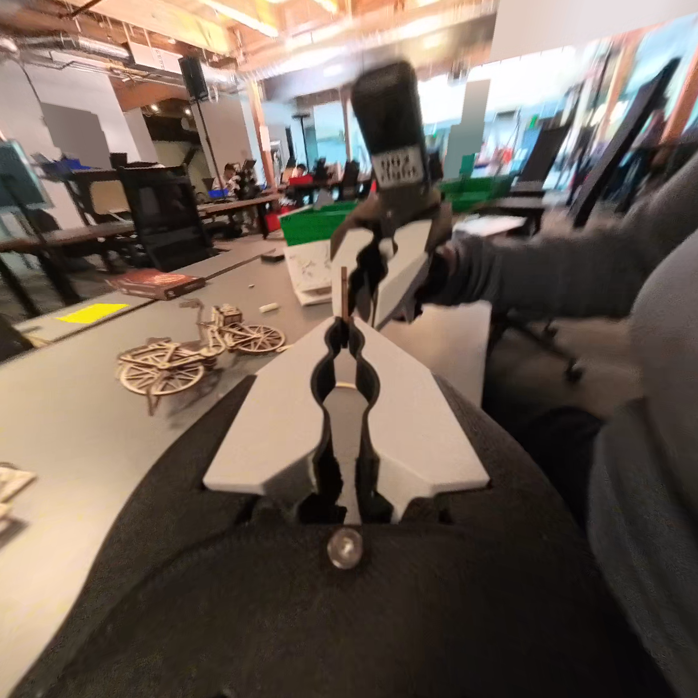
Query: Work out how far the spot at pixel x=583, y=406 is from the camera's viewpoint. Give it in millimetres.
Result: approximately 1136 mm
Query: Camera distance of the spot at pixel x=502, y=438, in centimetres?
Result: approximately 7.5 cm
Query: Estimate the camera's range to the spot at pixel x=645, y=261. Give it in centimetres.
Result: approximately 26.1 cm
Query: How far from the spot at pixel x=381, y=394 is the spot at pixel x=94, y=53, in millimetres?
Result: approximately 6992 mm
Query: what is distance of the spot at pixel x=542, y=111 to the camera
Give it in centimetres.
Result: approximately 463.2 cm
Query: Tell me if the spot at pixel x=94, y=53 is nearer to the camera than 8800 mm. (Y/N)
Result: Y
